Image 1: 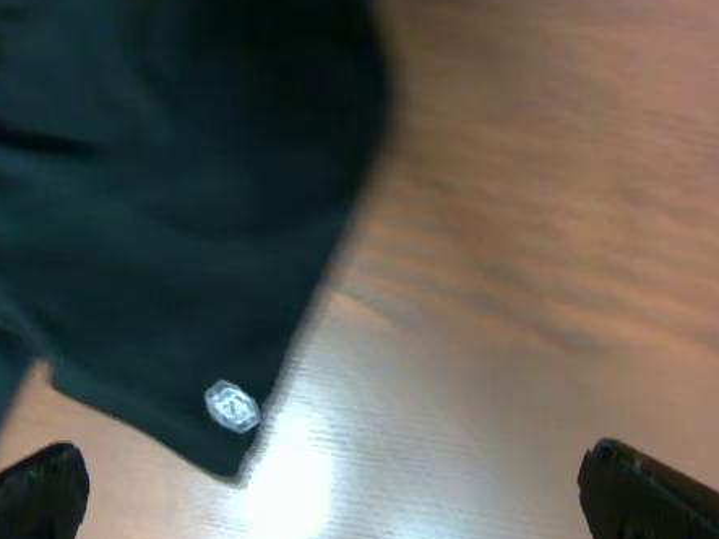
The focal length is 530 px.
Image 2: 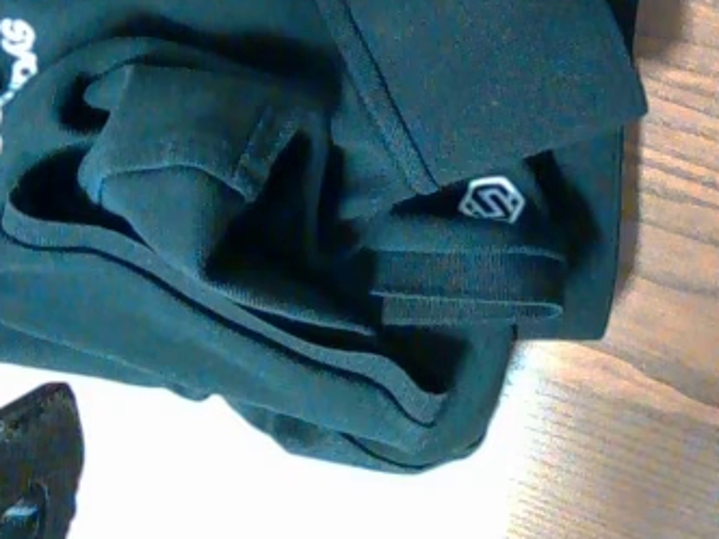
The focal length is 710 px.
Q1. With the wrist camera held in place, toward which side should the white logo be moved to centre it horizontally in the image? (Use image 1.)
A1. right

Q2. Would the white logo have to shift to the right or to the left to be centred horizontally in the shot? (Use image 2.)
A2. left

